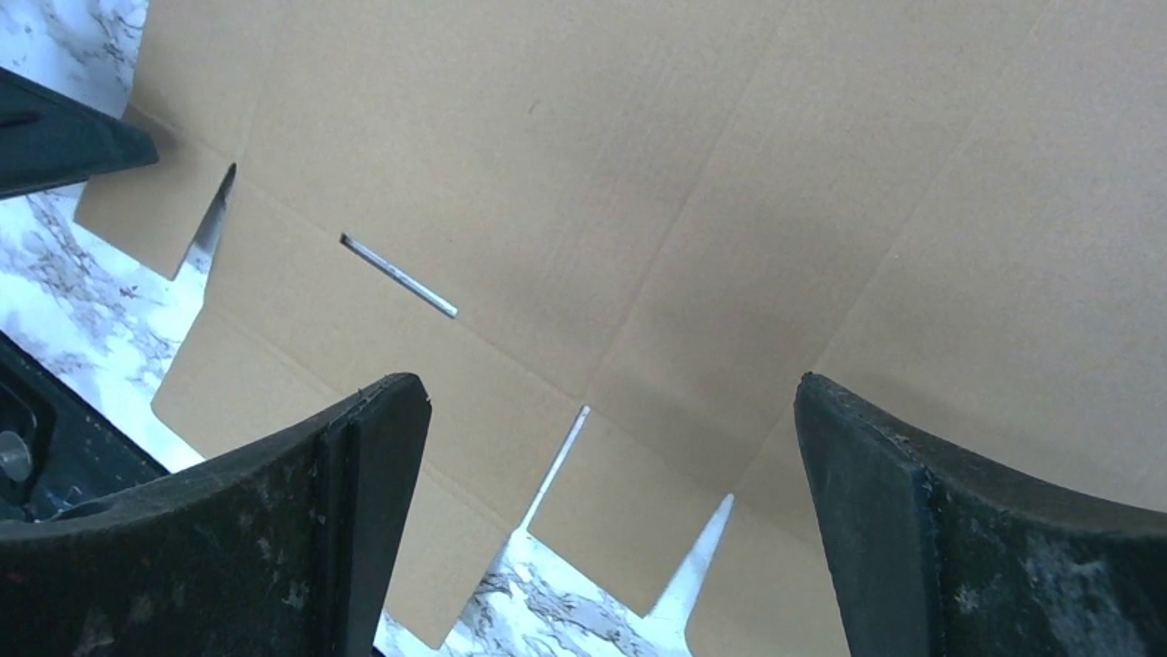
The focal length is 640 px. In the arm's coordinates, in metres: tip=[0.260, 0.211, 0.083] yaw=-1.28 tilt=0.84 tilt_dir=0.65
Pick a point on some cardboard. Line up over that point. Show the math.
Cardboard: pixel (738, 167)
Going straight down, the gripper lands at: (692, 342)
Offset right in the picture ≈ 0.016 m
Offset up in the picture ≈ 0.056 m
Picture right, in the arm's axes = (cos(yaw), sin(yaw)) = (cos(-1.28), sin(-1.28)) = (0.287, -0.958)
Picture up, in the arm's axes = (-sin(yaw), cos(yaw)) = (0.958, 0.287)
Move = offset right * picture right + offset up * picture up = 0.016 * (0.287, -0.958) + 0.056 * (0.958, 0.287) = (0.058, 0.001) m
New position = tip + move = (0.260, 0.211) + (0.058, 0.001) = (0.318, 0.212) m
Distance to move = sqrt(0.058^2 + 0.001^2) = 0.058 m
Lined up already (within 0.02 m)? 0.058 >= 0.02, so no
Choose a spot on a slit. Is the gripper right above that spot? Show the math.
Slit: pixel (351, 243)
Going straight down, the gripper lands at: (692, 342)
Offset right in the picture ≈ -0.143 m
Offset up in the picture ≈ 0.034 m
Picture right, in the arm's axes = (cos(yaw), sin(yaw)) = (cos(-1.28), sin(-1.28)) = (0.287, -0.958)
Picture up, in the arm's axes = (-sin(yaw), cos(yaw)) = (0.958, 0.287)
Move = offset right * picture right + offset up * picture up = -0.143 * (0.287, -0.958) + 0.034 * (0.958, 0.287) = (-0.008, 0.147) m
New position = tip + move = (0.260, 0.211) + (-0.008, 0.147) = (0.252, 0.358) m
Distance to move = sqrt((-0.008)^2 + 0.147^2) = 0.147 m
Lined up (within 0.02 m)? 0.147 >= 0.02, so no
